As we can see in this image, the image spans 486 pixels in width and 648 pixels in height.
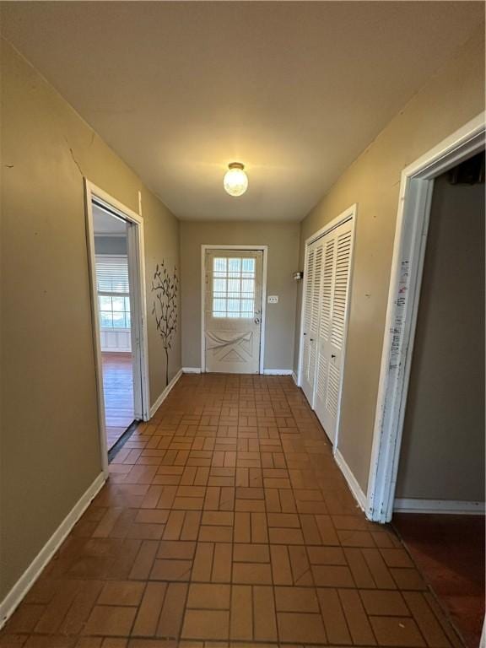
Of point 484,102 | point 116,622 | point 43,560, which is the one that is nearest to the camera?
point 484,102

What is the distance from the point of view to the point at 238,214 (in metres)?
3.66

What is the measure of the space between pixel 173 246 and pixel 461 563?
3956 millimetres

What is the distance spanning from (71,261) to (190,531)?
1.73 meters

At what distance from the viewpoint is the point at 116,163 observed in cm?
203

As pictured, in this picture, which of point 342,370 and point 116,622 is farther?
point 342,370

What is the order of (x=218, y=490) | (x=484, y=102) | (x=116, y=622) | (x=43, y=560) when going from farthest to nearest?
(x=218, y=490), (x=43, y=560), (x=116, y=622), (x=484, y=102)

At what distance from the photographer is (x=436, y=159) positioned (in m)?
1.18

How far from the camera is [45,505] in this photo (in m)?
1.38

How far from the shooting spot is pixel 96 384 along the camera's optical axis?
1.86 m

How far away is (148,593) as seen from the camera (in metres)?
1.26

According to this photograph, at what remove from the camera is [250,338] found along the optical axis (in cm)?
433

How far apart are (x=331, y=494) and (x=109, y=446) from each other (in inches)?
73.8

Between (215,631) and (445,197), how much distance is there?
2314 mm

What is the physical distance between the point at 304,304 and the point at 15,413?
10.3 feet

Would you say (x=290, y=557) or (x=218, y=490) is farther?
(x=218, y=490)

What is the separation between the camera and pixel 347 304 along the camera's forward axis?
2158 millimetres

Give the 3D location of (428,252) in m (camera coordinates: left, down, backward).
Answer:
(-1.00, -0.39, -1.44)

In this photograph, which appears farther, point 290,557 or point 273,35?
point 290,557

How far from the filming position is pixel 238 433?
265cm

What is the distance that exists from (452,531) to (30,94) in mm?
3241

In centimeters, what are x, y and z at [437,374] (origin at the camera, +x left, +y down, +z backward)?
(-113, 29, -156)

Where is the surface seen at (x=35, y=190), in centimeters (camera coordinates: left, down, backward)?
(98, -64, -127)
